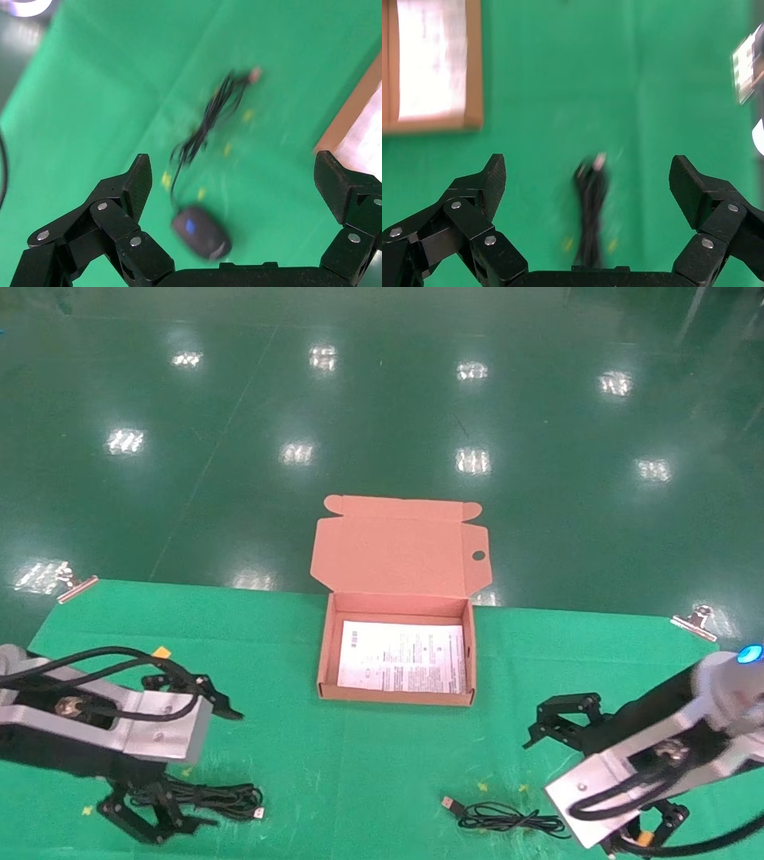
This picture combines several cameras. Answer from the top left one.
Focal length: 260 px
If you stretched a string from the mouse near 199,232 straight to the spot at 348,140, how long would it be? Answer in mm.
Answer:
271 millimeters
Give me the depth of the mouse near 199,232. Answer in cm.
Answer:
38.2 centimeters
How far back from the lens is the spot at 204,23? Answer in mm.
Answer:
336 millimeters
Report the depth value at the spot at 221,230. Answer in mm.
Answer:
396 millimeters
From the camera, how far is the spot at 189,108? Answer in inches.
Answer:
14.1 inches
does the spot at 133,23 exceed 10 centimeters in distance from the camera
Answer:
Yes
